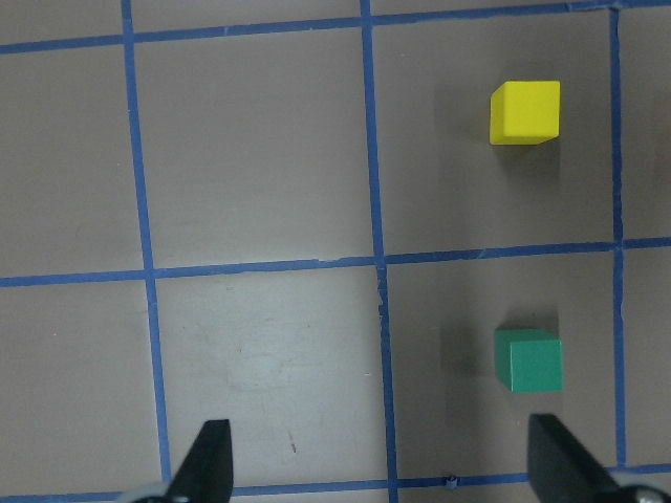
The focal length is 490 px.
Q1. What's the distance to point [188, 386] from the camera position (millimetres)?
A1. 516 millimeters.

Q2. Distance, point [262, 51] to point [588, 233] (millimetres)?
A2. 371 millimeters.

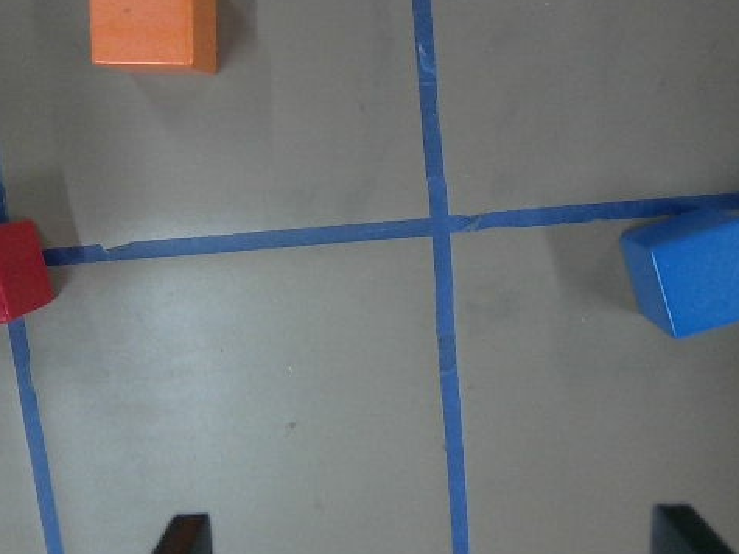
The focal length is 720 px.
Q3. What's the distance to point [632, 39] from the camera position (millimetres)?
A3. 376 millimeters.

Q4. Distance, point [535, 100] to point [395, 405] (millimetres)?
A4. 186 millimeters.

